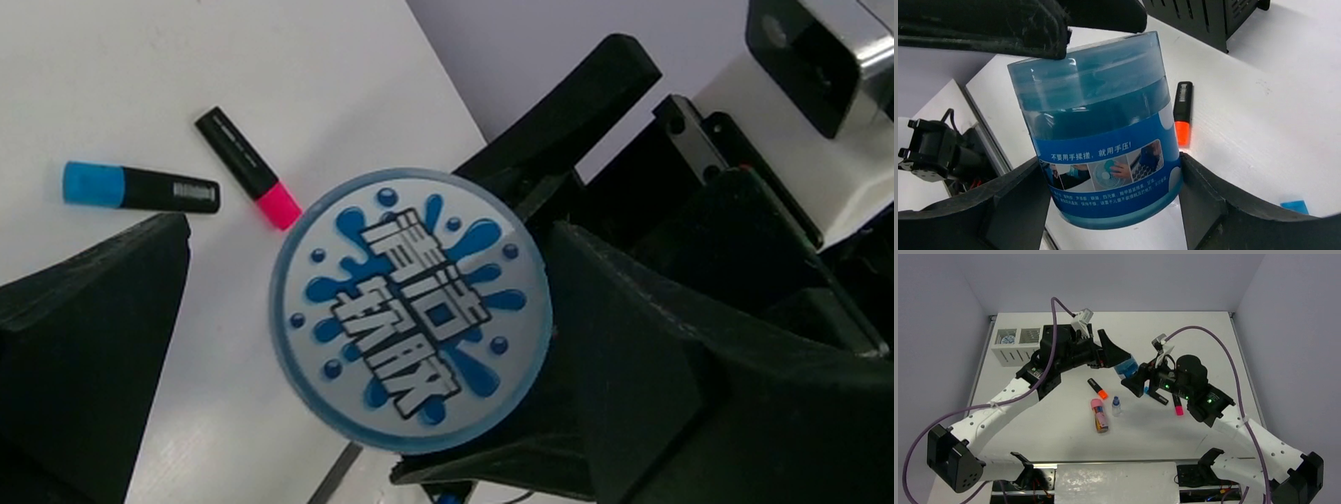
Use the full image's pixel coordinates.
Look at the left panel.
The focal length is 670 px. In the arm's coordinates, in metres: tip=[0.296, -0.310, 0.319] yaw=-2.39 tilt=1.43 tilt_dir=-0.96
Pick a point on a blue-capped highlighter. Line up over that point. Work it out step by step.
Blue-capped highlighter: at (141, 187)
Where the gripper would land: (354, 238)
Error right in the picture ≈ 0.063 m (measured in the arm's xy plane; from this camera angle, the point appears left of the landing spot)
Error up in the picture ≈ 0.127 m
Picture right, in the arm's axes = (cos(yaw), sin(yaw)) = (cos(-2.39), sin(-2.39)) = (-0.731, -0.683)
Picture up, in the arm's axes = (-sin(yaw), cos(yaw)) = (0.683, -0.731)
Move = error right × picture right + error up × picture up = 0.063 × (-0.731, -0.683) + 0.127 × (0.683, -0.731) = (0.041, -0.136) m
New position = tip + move = (0.296, -0.310) + (0.041, -0.136) = (0.337, -0.446) m
Distance to move = √(0.041² + (-0.136)²) = 0.142 m
Lined up before the move (within 0.02 m)? 0.142 ≥ 0.02, so no
